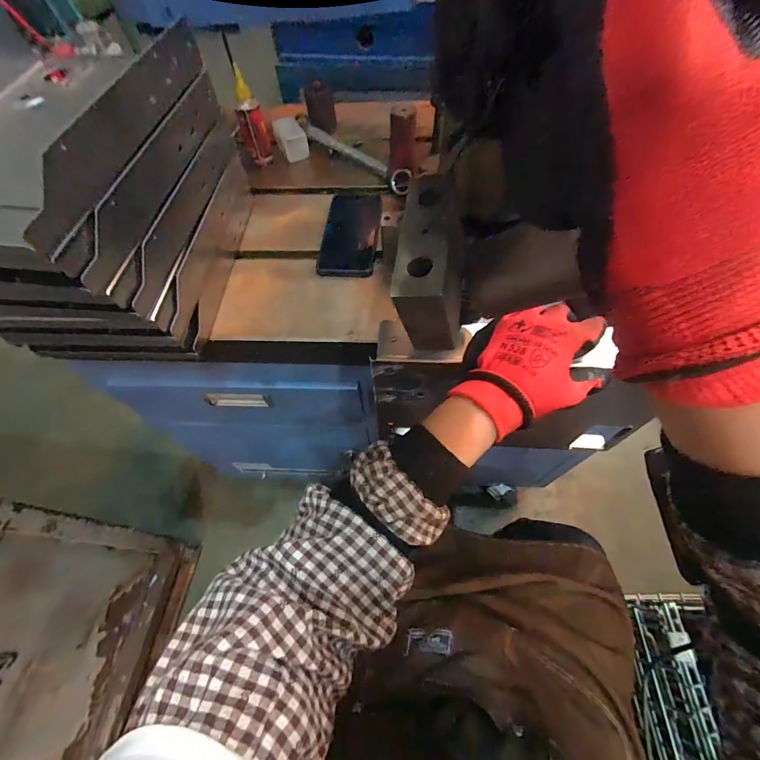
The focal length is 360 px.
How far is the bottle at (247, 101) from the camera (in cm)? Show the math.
Opposite edges: (223, 30), (264, 165)
Actual size ≈ 22.9 cm
Size in pixels = sqrt((264 - 223)^2 + (165 - 30)^2) = 141 px
Distance = focal length * actual size / size in pixels = 360 * 22.9 / 141 = 58.5 cm
